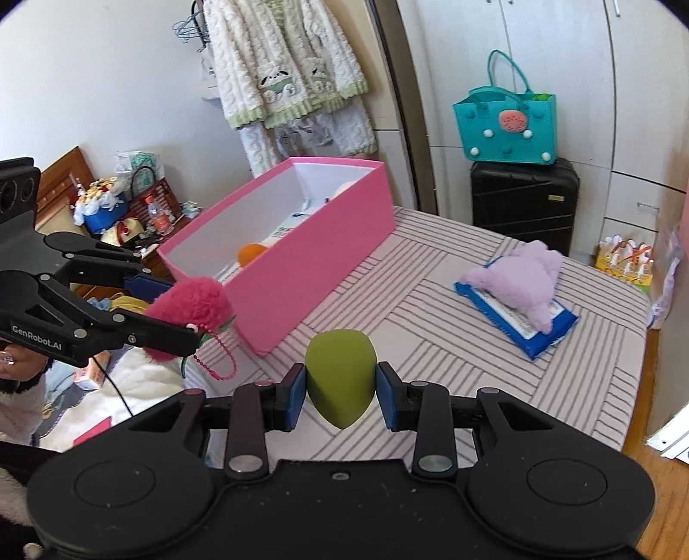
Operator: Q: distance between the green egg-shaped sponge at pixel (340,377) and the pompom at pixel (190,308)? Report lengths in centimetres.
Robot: Roughly 9.9 centimeters in a straight line.
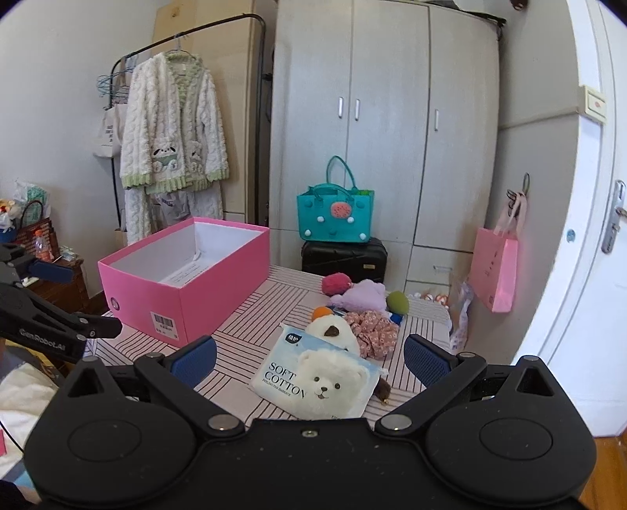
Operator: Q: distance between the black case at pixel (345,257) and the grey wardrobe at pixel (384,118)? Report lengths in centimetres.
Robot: Roughly 63.6 centimeters in a straight line.
